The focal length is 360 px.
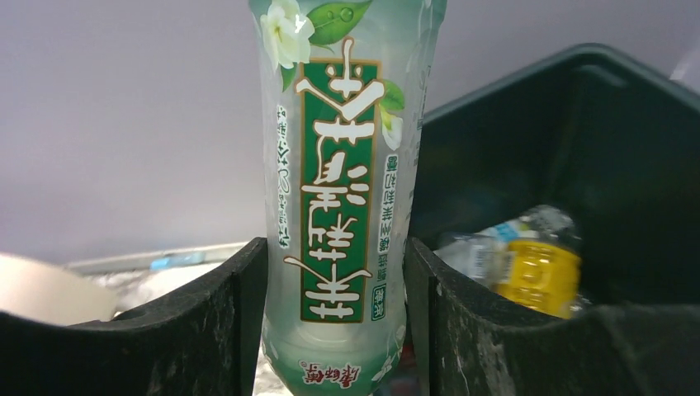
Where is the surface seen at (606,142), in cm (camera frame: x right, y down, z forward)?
(22.0, -5.0, 30.7)

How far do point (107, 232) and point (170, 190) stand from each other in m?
0.237

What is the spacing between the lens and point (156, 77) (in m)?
0.386

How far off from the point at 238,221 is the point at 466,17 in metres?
0.491

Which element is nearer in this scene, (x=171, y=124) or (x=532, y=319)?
(x=532, y=319)

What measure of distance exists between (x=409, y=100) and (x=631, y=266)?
36.2cm

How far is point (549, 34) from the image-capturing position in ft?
1.084

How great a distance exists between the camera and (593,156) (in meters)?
0.329

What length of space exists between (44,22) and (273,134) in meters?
0.390

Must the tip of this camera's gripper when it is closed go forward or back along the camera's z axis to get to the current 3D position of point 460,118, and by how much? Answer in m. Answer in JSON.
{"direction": "forward", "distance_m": 0.145}

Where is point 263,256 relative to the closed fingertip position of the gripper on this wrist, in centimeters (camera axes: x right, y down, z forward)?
(-2.6, 0.3, -1.7)

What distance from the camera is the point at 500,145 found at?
334 mm

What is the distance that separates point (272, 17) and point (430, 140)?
0.742 feet

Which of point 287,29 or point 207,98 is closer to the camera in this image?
point 287,29

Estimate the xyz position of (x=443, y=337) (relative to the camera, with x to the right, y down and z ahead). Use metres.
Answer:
(0.022, 0.033, 0.085)

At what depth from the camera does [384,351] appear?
12.9 cm

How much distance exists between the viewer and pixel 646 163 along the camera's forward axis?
0.279 meters

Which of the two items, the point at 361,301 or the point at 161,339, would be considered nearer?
the point at 161,339

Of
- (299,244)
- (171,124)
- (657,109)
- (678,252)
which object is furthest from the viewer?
(171,124)

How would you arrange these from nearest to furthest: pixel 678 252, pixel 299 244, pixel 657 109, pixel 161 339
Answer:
1. pixel 161 339
2. pixel 299 244
3. pixel 657 109
4. pixel 678 252

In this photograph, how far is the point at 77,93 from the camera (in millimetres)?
408

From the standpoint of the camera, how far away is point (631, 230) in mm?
323

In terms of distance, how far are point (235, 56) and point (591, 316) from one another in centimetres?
39.0

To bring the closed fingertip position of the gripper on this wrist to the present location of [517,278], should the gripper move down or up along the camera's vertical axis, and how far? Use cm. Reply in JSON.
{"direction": "down", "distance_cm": 5.4}

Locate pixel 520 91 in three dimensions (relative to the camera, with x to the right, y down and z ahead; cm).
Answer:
(13.8, -9.0, 29.3)

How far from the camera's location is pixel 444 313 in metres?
0.084

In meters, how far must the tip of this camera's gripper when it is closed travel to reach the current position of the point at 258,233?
0.561
